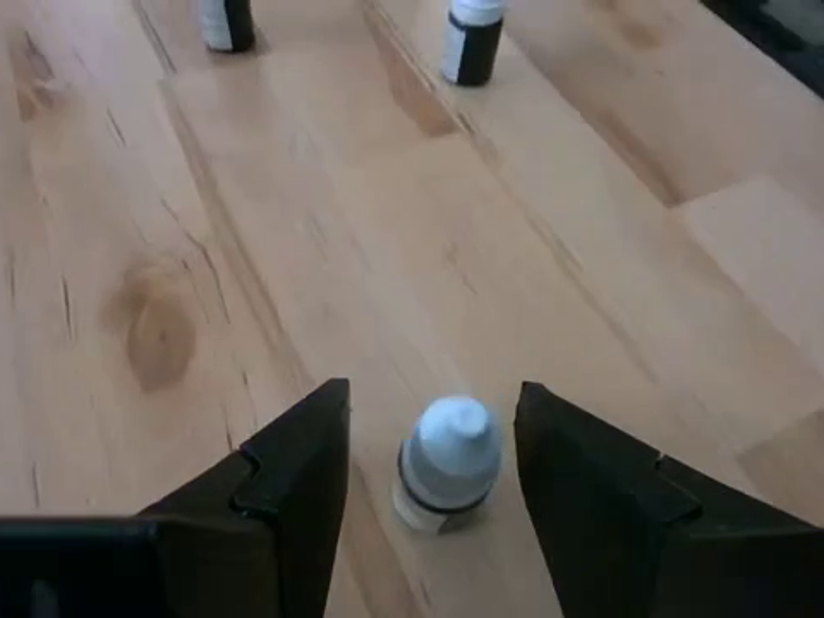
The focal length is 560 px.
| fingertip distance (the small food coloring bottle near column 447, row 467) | 0.017 m |
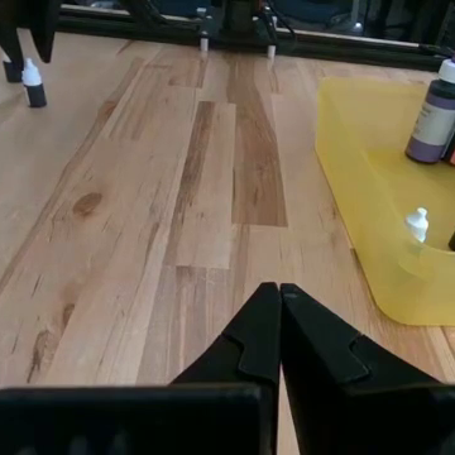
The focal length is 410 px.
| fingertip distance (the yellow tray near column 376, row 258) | 0.163 m |
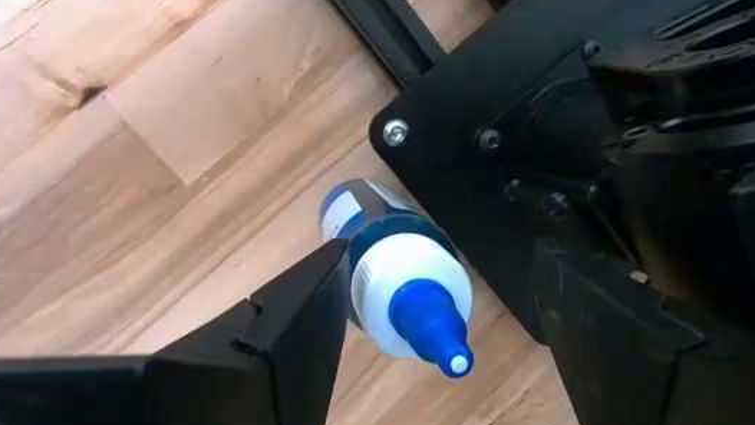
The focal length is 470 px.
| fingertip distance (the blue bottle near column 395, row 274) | 0.012 m |
